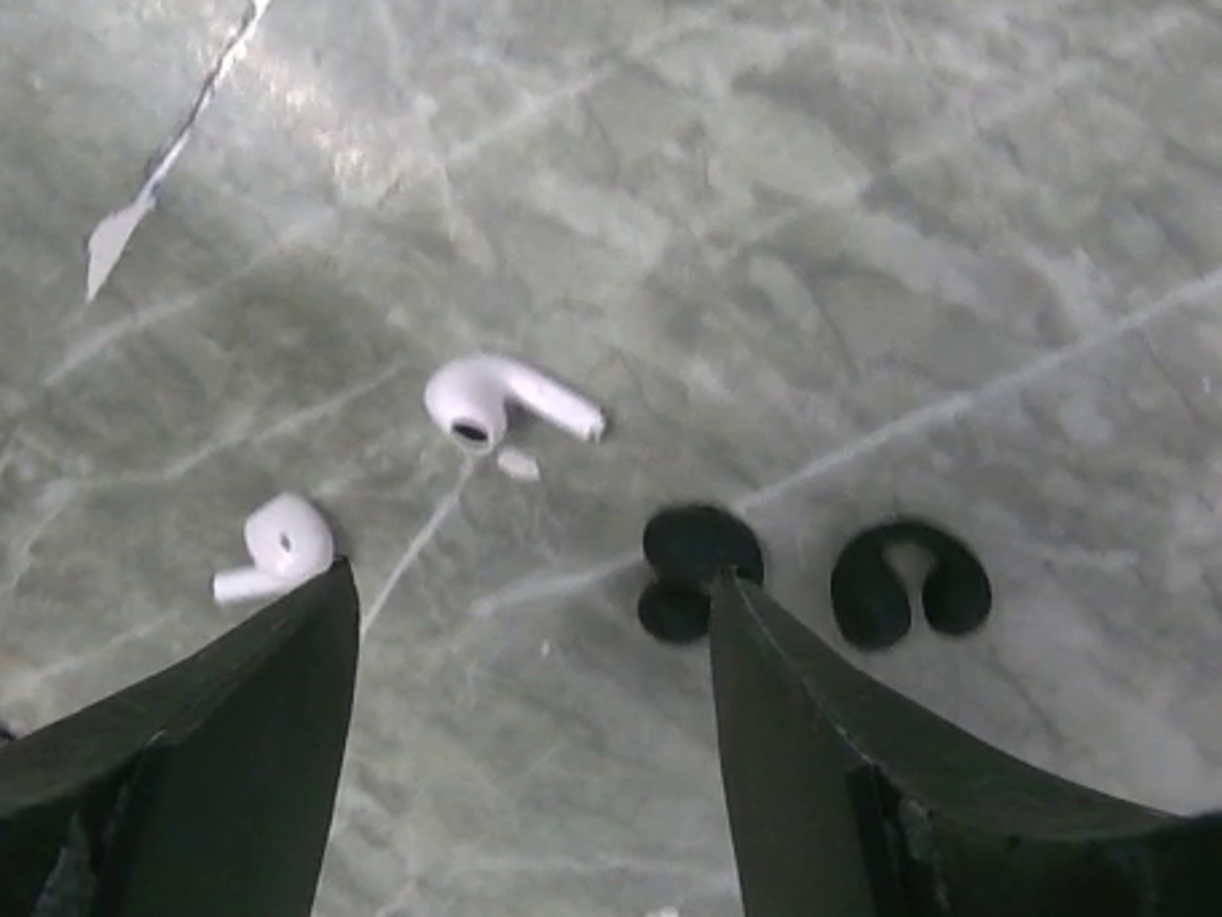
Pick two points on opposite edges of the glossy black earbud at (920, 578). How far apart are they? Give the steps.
Actual size ≈ 2.6 cm
Endpoints: (830, 595), (981, 567)
Size in pixels = sqrt((981 - 830)^2 + (595 - 567)^2) = 154 px
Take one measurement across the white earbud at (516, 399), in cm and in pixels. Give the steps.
Actual size ≈ 2.6 cm
Endpoints: (428, 409), (574, 394)
Size in pixels = sqrt((574 - 428)^2 + (409 - 394)^2) = 147 px
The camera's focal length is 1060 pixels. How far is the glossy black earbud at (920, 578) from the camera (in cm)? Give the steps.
Distance from the camera = focal length * actual size / size in pixels = 1060 * 2.6 / 154 = 17.9 cm
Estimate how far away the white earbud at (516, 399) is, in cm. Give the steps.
Distance from the camera = focal length * actual size / size in pixels = 1060 * 2.6 / 147 = 18.7 cm
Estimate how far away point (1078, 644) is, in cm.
18.8
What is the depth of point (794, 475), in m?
0.19
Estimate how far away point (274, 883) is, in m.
0.11
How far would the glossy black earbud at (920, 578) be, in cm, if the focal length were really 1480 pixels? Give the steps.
Distance from the camera = focal length * actual size / size in pixels = 1480 * 2.6 / 154 = 25.0 cm
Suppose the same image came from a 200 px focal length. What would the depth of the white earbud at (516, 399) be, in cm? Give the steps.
Distance from the camera = focal length * actual size / size in pixels = 200 * 2.6 / 147 = 3.5 cm
